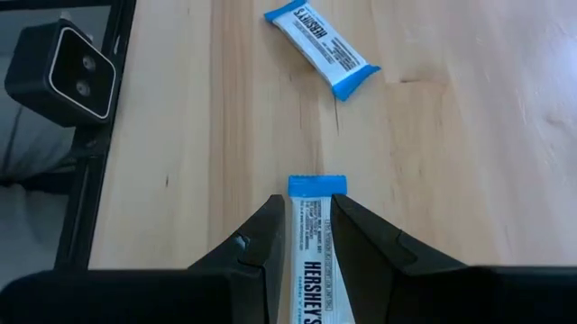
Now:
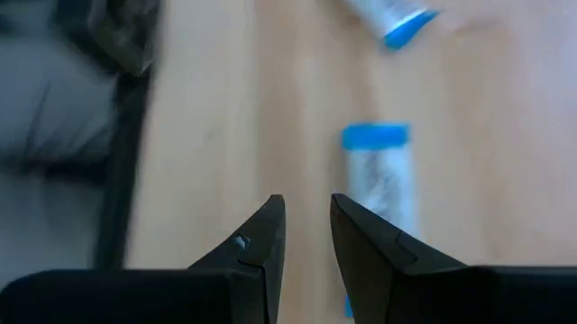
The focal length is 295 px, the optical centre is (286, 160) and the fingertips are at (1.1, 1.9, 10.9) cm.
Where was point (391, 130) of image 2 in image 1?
[331, 180]
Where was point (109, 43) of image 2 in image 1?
[68, 100]
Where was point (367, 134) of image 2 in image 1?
[309, 184]
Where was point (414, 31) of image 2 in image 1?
[356, 84]
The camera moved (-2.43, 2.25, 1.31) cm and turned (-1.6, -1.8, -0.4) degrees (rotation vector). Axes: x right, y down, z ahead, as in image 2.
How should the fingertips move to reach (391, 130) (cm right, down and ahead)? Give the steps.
Match in image 1: (331, 180)
Lens distortion: small
Corrected for the turn = (331, 180) rotated by (1.6, 1.8, 0.4) degrees = (340, 172)
Parallax in x = 340 - 391 = -51 px
Pixels from centre = 340 - 286 = 54 px
Depth = (focal length · move right - pixels from centre · move ahead) / parallax = (295 · (-2.43) - 54 · 1.31) / (-51) = (-716.85 - 70.74) / (-51) = -787.59 / (-51) = 15.4 cm
Right of the camera = (x - centre x) · depth / focal length = (391 - 286) · 15.4 / 295 = 5.5 cm
Down from the camera = (y - centre y) · depth / focal length = (130 - 160) · 15.4 / 295 = -1.6 cm
Offset = (right, down, depth) - fingertips = (5.5, -1.6, 15.4) - (1.1, 1.9, 10.9) = (4.4, -3.5, 4.5) cm
Between the fingers? no
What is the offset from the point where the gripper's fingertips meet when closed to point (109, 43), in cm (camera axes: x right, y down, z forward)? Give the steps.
Match in image 1: (68, 100)
Lens distortion: small
Corrected for the turn = (68, 100) rotated by (1.6, 1.8, 0.4) degrees = (81, 91)
Parallax in y = 91 - 43 = 48 px
Pixels from centre = 91 - 160 = -69 px
Depth = (focal length · move down - pixels from centre · move ahead) / parallax = (295 · 2.25 - (-69) · 1.31) / 48 = (663.75 - (-90.39)) / 48 = 754.14 / 48 = 15.7 cm
Right of the camera = (x - centre x) · depth / focal length = (109 - 286) · 15.7 / 295 = -9.4 cm
Down from the camera = (y - centre y) · depth / focal length = (43 - 160) · 15.7 / 295 = -6.2 cm
Offset = (right, down, depth) - fingertips = (-9.4, -6.2, 15.7) - (1.1, 1.9, 10.9) = (-10.5, -8.1, 4.8) cm
Between the fingers? no
